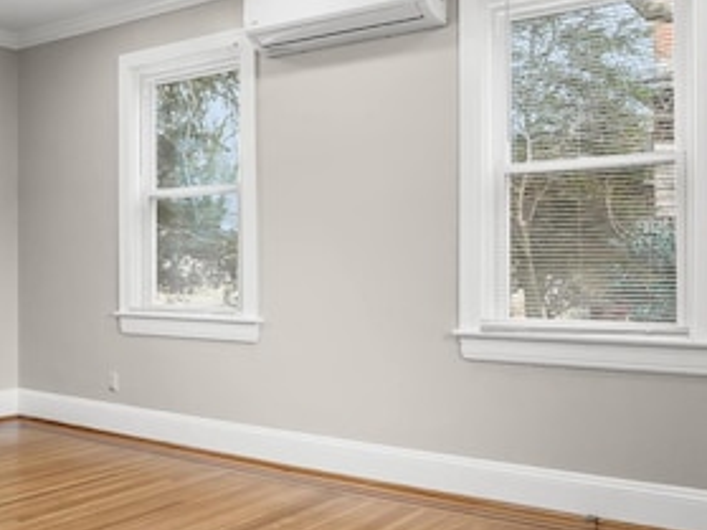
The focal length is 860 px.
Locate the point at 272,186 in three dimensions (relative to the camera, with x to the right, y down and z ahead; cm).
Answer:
(-49, -45, 500)

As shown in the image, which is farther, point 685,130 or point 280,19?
point 280,19

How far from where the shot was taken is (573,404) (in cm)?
412

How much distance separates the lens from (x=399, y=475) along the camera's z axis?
4.52 m

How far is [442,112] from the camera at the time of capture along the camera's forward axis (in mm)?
4448

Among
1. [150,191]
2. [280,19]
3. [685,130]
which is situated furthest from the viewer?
[150,191]

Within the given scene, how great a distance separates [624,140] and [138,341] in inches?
126

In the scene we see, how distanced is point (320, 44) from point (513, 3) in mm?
1037

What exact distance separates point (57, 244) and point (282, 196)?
2.04m

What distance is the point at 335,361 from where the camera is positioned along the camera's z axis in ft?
15.7

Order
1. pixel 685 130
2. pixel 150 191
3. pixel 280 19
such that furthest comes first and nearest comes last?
1. pixel 150 191
2. pixel 280 19
3. pixel 685 130

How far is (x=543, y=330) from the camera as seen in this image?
13.7 ft

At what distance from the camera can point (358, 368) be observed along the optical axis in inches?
185

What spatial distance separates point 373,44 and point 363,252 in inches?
43.2

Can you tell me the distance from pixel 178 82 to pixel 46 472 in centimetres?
260

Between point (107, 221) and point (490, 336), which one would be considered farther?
point (107, 221)

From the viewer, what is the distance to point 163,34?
5493 millimetres

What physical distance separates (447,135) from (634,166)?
88 centimetres

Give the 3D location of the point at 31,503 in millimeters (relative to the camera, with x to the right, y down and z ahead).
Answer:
(-1562, 1156, 3983)

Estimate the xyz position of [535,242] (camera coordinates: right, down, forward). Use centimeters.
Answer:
(84, -11, 429)

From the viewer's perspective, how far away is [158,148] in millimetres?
5646

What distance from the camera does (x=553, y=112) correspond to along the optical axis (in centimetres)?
426
